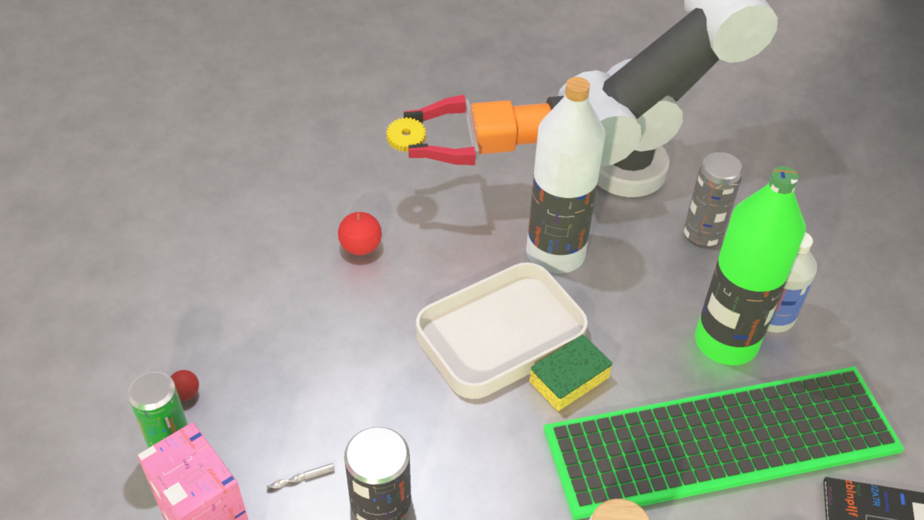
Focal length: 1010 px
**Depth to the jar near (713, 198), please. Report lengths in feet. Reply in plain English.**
Estimated at 4.7 feet.

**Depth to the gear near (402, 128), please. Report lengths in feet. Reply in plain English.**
Estimated at 4.7 feet.

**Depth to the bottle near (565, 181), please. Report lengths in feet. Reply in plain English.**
Estimated at 4.4 feet.

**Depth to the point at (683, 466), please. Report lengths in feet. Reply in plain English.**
Estimated at 4.1 feet.

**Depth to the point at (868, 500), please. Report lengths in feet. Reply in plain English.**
Estimated at 4.0 feet.

